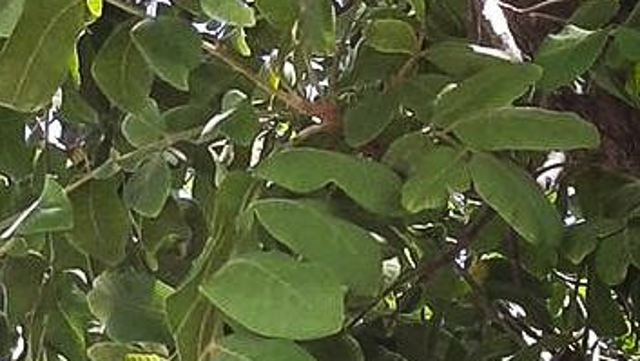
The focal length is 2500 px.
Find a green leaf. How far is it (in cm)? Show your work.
Pixel: (278, 296)
Edges: (205, 280), (341, 311)
Span in pixels = √((341 - 205)² + (311 - 280)²) = 139 px
True span ≈ 5.3 cm
Depth = focal length × true span / span in pixels = 2500 × 5.3 / 139 = 95.3 cm
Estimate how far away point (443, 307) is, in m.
1.340
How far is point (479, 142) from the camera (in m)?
1.024
